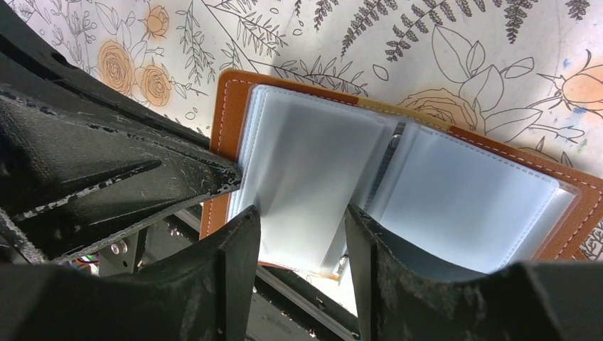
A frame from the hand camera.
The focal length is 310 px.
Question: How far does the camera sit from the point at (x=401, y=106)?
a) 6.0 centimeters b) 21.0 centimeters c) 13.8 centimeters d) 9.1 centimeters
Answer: c

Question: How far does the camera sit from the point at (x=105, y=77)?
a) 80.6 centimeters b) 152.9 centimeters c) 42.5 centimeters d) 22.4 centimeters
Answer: d

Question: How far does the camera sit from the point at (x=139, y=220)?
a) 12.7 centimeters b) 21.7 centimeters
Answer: a

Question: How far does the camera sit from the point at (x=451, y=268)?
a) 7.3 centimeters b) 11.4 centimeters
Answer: a

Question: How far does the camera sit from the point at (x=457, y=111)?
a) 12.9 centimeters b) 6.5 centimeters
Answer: a

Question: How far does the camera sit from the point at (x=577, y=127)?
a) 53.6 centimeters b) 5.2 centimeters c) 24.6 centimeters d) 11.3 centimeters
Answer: d

